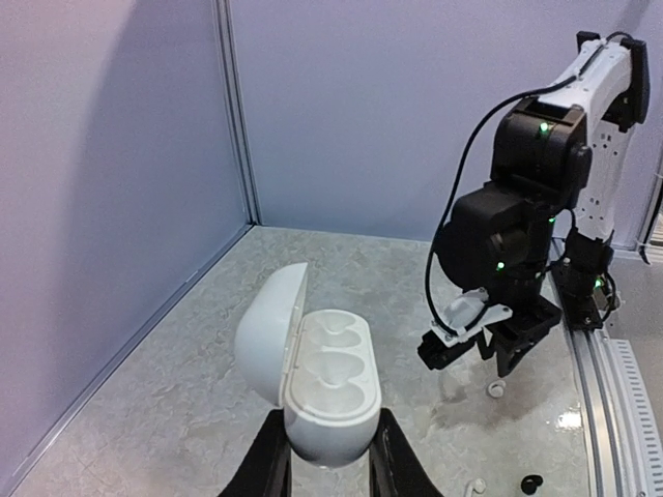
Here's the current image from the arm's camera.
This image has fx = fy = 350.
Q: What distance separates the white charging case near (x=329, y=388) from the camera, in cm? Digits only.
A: 8.1
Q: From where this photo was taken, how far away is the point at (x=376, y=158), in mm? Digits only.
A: 782
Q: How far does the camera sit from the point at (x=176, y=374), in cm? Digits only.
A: 48.7
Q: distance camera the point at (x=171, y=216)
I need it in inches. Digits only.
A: 26.2
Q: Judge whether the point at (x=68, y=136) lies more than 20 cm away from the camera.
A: yes
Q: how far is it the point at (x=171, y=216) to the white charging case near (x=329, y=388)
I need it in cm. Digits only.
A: 67.2
